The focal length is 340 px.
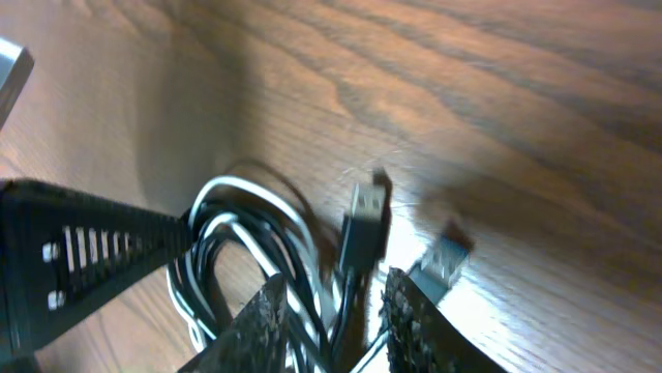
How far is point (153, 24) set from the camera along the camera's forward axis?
8.45 inches

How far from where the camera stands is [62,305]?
0.144 metres

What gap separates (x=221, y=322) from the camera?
191mm

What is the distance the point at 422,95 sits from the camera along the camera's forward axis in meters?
0.124

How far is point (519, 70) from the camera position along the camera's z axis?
10.7 cm

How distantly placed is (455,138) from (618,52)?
0.160 feet

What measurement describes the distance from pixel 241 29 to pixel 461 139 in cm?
12.5

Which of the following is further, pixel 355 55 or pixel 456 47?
pixel 355 55

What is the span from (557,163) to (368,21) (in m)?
0.086

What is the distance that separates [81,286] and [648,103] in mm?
219

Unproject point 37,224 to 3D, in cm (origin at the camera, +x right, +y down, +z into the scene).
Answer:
(-11.6, 1.6, 13.3)

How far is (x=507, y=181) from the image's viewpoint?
0.110m

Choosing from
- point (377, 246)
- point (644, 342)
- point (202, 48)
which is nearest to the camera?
point (644, 342)

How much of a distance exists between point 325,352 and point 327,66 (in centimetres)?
12.4

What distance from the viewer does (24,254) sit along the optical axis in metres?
0.130

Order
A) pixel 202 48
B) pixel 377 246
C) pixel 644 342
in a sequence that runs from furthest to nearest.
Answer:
pixel 202 48 > pixel 377 246 > pixel 644 342

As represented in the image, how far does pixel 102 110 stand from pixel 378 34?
229mm

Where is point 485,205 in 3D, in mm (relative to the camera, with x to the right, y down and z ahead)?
(54, 7, 114)

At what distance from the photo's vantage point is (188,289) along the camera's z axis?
0.194 metres

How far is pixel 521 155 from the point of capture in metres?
0.108

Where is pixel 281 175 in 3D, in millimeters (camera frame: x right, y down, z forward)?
(-22, -5, 162)

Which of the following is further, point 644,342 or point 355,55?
point 355,55

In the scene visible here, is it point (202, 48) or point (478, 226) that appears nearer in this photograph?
point (478, 226)
